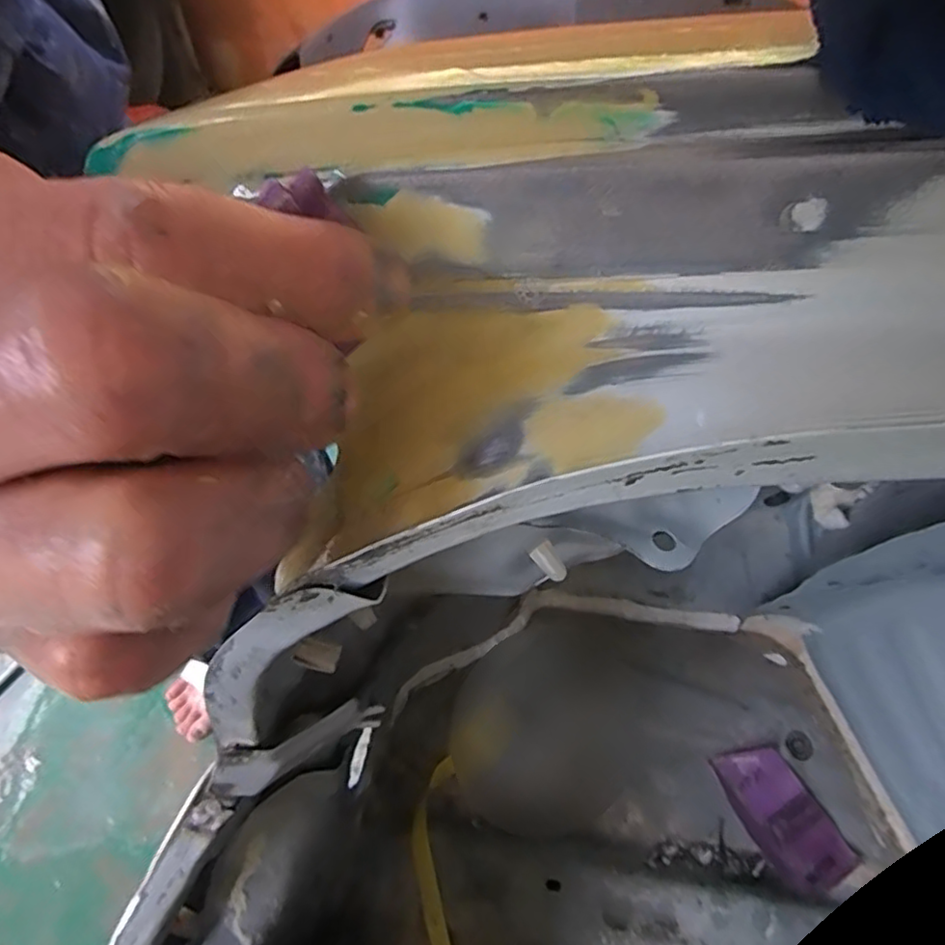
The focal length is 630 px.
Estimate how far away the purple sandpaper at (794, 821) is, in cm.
52.7
